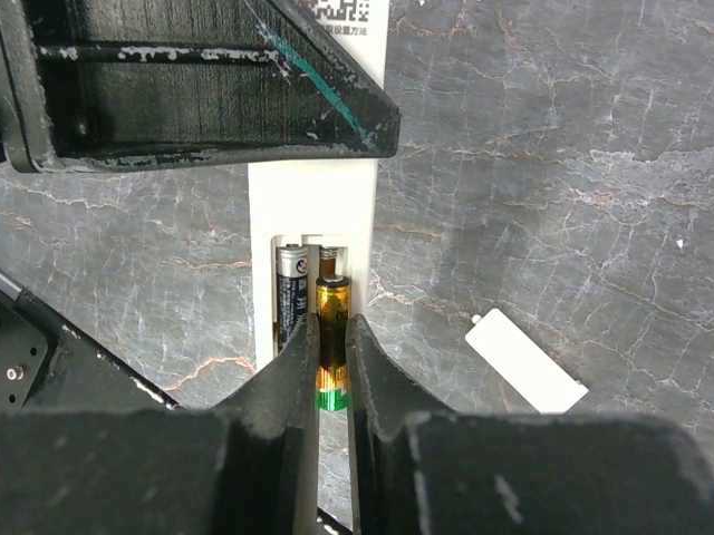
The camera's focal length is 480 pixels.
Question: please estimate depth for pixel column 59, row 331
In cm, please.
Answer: 33.8

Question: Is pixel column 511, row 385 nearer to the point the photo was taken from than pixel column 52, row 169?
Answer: Nope.

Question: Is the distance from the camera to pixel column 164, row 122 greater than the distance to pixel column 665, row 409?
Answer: Nope.

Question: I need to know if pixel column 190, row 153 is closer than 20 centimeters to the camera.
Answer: Yep.

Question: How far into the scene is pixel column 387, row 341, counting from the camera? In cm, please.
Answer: 27.4

